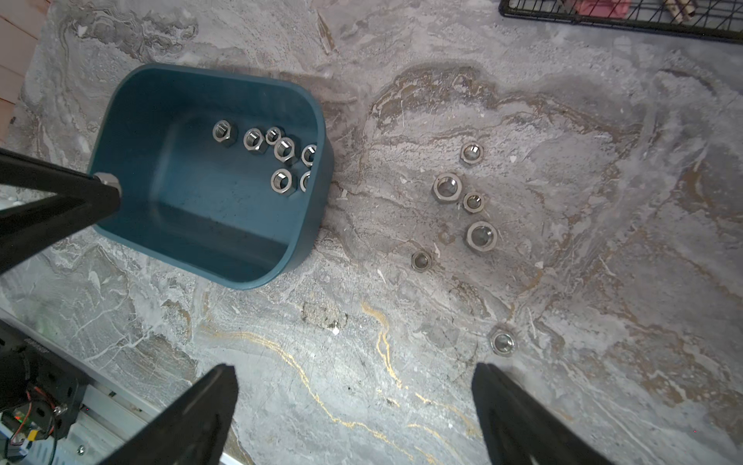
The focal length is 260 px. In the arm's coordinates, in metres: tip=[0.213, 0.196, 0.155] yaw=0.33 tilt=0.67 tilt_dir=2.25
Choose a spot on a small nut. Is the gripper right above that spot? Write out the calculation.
Small nut: pixel (254, 141)
Where the gripper would land: (399, 316)
Offset right in the image ≈ -0.161 m
Offset up in the image ≈ 0.172 m
Image right, in the arm's axes = (cos(yaw), sin(yaw)) = (cos(0.33), sin(0.33)) = (0.946, 0.324)
Image up, in the arm's axes = (-sin(yaw), cos(yaw)) = (-0.324, 0.946)
Move = offset right × image right + offset up × image up = -0.161 × (0.946, 0.324) + 0.172 × (-0.324, 0.946) = (-0.208, 0.111) m
Target = tip + move = (0.213, 0.196) + (-0.208, 0.111) = (0.005, 0.307) m
Distance to move = √((-0.208)² + 0.111²) = 0.236 m
Lined up (within 0.02 m)? 0.236 ≥ 0.02, so no
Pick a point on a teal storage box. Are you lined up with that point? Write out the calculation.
Teal storage box: pixel (202, 214)
Where the gripper would land: (399, 316)
Offset right in the image ≈ -0.224 m
Offset up in the image ≈ 0.096 m
Image right, in the arm's axes = (cos(yaw), sin(yaw)) = (cos(0.33), sin(0.33)) = (0.946, 0.324)
Image up, in the arm's axes = (-sin(yaw), cos(yaw)) = (-0.324, 0.946)
Move = offset right × image right + offset up × image up = -0.224 × (0.946, 0.324) + 0.096 × (-0.324, 0.946) = (-0.243, 0.018) m
Target = tip + move = (0.213, 0.196) + (-0.243, 0.018) = (-0.030, 0.214) m
Distance to move = √((-0.243)² + 0.018²) = 0.244 m
Lined up (within 0.02 m)? 0.244 ≥ 0.02, so no
